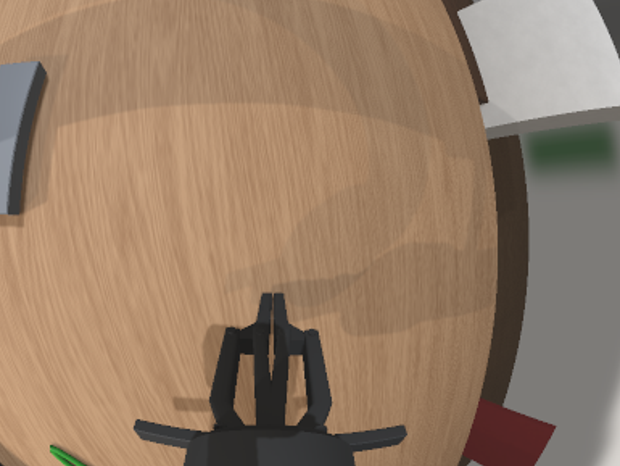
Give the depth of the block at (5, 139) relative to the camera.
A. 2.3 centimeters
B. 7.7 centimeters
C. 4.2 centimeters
B.
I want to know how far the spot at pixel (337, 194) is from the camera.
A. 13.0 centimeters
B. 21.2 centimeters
B.
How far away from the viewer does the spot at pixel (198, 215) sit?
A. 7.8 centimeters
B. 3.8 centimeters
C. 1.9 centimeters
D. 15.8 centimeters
D.
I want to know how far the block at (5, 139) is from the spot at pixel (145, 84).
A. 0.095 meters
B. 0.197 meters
A.
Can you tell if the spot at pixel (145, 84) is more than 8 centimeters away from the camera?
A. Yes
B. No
A.
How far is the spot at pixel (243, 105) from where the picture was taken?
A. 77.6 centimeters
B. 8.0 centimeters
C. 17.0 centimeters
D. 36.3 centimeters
C.
